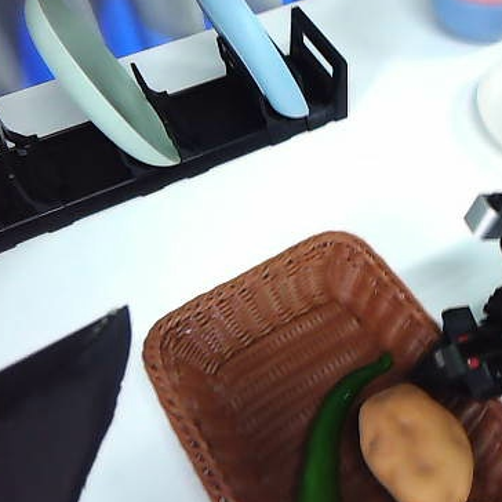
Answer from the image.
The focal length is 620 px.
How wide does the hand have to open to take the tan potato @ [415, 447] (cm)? ~8.8 cm
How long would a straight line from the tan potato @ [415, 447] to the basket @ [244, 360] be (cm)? ~17.9 cm
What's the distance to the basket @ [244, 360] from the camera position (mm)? ~522 mm
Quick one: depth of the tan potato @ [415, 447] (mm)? ~400 mm
